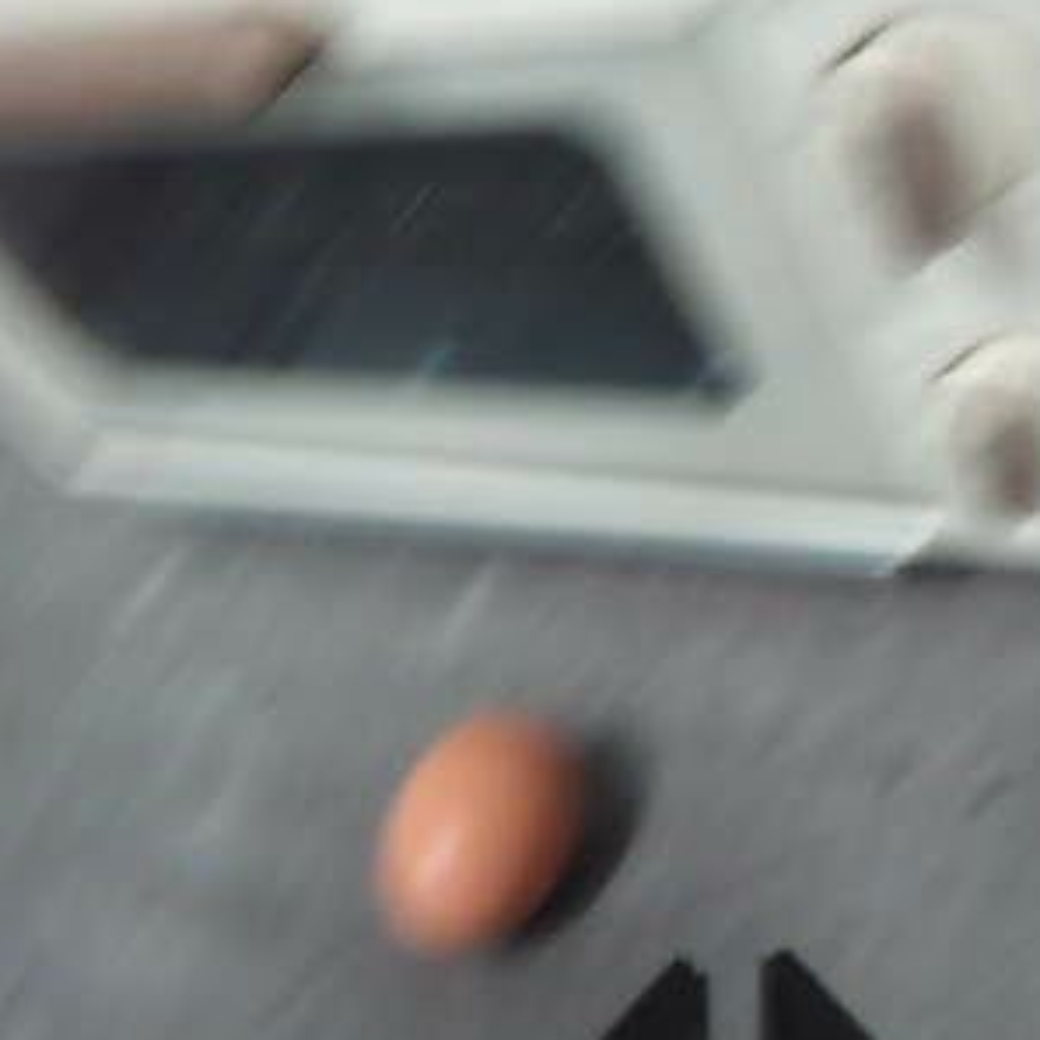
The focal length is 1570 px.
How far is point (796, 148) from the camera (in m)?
0.29
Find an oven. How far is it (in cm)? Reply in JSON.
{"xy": [625, 173], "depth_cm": 31.4}
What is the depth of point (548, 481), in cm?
42.7
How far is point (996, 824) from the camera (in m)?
0.36
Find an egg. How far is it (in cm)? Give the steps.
Pixel: (484, 831)
Opposite edges: (416, 951), (543, 718)
Span in the image = sqrt((543 - 416)^2 + (951 - 718)^2) = 265 px
Actual span: about 6.2 cm
Distance = focal length * actual span / span in the image = 1570 * 6.2 / 265 = 36.7 cm
